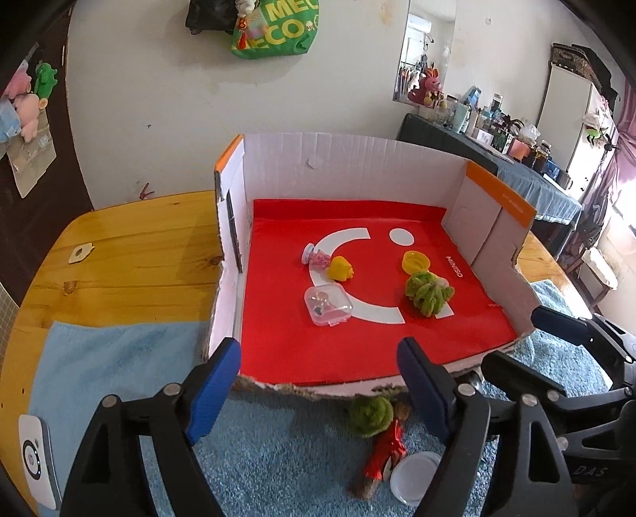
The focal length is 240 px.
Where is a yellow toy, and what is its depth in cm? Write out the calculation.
Pixel: (341, 271)
Opposite edges: (330, 264), (352, 276)
Size in the image = √((352 - 330)² + (276 - 264)²) = 25 px
Physical size ≈ 2.4 cm
Distance from the camera = focal length · physical size / size in the image = 240 · 2.4 / 25 = 23.0 cm
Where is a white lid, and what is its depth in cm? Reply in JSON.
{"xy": [416, 463], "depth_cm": 12.1}
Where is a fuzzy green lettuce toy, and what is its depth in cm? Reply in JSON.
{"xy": [427, 289], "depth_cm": 19.5}
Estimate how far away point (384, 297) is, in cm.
22.0
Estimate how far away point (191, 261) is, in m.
0.241
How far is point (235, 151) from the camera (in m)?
0.179
